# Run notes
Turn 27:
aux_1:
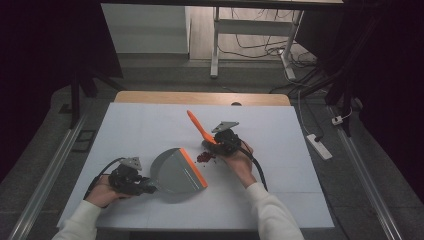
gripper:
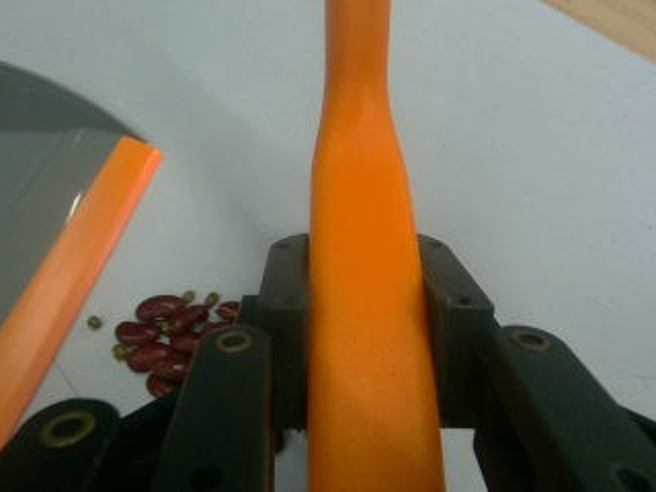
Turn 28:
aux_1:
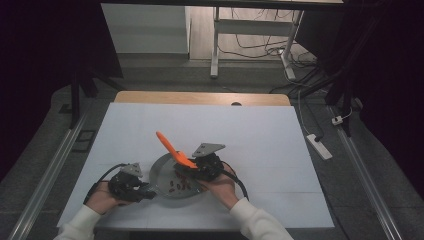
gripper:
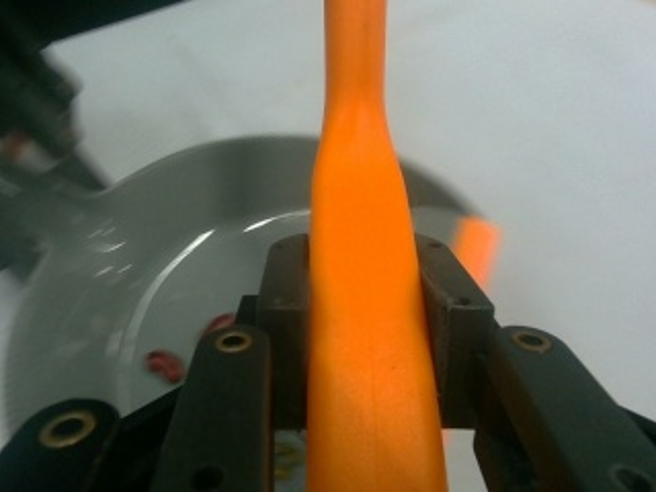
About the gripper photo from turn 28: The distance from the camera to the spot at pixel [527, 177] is 22.8 cm.
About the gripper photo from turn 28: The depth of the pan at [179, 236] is 21.8 cm.
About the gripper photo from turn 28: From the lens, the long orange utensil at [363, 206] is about 10.1 cm away.
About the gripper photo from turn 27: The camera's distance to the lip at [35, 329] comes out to 14.4 cm.
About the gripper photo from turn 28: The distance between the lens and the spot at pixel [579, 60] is 28.7 cm.
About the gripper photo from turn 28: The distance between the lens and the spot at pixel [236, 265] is 20.6 cm.
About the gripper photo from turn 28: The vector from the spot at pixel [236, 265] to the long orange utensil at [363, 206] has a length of 11.8 cm.
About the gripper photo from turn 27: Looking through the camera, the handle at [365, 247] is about 9.2 cm away.
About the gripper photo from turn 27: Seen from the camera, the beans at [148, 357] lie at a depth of 14.1 cm.
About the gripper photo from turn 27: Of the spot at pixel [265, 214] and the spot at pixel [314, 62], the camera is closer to the spot at pixel [265, 214].
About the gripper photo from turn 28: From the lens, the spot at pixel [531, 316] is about 18.2 cm away.
